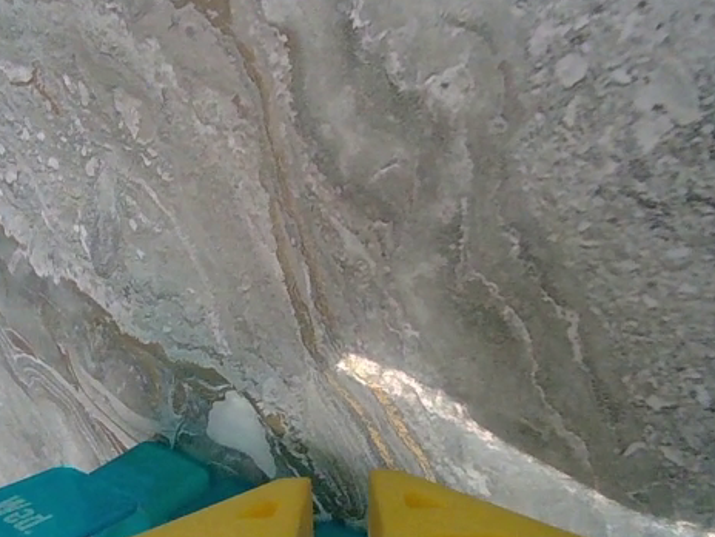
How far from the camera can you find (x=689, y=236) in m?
0.079

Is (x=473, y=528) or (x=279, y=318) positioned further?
(x=279, y=318)

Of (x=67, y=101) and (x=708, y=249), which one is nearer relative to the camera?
(x=708, y=249)

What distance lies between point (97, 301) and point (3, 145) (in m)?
0.051

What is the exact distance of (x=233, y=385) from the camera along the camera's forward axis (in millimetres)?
135

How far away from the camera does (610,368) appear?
89 mm

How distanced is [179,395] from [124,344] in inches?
0.85

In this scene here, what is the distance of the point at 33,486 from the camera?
0.125m

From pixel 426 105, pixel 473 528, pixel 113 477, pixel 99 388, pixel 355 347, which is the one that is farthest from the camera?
pixel 99 388

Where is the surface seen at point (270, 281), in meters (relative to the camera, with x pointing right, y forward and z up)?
(-0.018, 0.121, -0.003)

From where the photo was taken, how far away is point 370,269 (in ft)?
0.351

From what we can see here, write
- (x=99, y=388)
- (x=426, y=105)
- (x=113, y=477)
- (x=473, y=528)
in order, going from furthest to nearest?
(x=99, y=388), (x=113, y=477), (x=426, y=105), (x=473, y=528)

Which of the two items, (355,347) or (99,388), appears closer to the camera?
(355,347)

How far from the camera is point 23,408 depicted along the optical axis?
0.198m

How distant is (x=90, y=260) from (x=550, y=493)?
0.121m

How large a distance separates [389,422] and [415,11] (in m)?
0.071

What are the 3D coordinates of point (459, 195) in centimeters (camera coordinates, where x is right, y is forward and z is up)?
(1.6, 9.4, 1.1)

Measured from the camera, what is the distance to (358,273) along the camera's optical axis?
109 millimetres

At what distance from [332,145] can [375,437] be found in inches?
2.20

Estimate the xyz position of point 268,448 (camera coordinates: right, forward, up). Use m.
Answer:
(-0.020, 0.135, -0.041)

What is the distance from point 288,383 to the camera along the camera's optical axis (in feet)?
0.412

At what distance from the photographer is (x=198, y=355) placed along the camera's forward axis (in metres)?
0.139

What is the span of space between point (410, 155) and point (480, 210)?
0.014m
